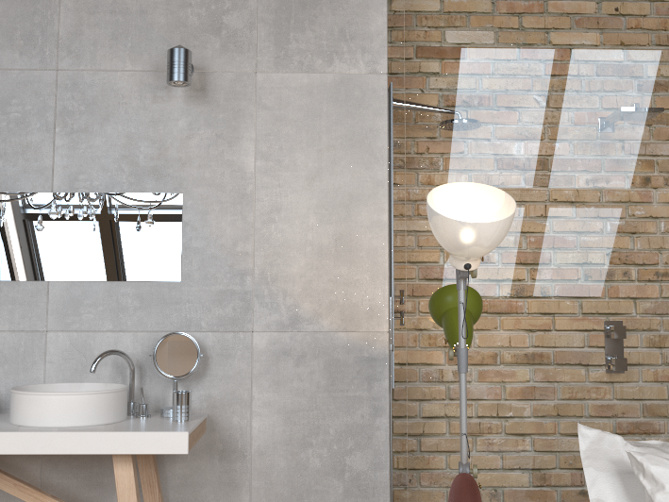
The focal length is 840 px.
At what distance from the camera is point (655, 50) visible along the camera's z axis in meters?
3.05

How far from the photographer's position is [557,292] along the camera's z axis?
2.98 m

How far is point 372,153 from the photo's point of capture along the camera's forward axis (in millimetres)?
3633

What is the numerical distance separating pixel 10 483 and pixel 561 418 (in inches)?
81.4

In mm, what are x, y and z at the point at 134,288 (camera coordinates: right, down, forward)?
(-850, 158, 3559)

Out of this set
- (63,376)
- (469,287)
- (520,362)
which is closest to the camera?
(469,287)

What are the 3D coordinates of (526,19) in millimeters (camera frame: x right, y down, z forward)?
(704, -851, 3048)

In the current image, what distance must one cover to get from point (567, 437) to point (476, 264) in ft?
2.72

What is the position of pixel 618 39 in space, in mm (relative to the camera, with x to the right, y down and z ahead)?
(1044, -779, 3054)

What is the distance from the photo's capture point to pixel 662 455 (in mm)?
2633

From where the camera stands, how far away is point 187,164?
3.61 m

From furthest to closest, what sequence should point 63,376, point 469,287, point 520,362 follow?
point 63,376 > point 520,362 > point 469,287

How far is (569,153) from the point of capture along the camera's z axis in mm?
3015

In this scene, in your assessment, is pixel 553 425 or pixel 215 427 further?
pixel 215 427

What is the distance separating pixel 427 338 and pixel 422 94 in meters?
0.87

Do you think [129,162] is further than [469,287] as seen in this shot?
Yes

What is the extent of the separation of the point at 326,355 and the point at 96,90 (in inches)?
59.9

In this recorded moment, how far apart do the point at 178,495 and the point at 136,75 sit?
70.7 inches

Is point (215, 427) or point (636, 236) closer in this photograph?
point (636, 236)

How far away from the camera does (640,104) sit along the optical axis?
9.96 feet

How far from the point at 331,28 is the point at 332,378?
60.1 inches

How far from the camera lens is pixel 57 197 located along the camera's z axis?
3.57 meters

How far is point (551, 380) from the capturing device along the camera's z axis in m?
2.95
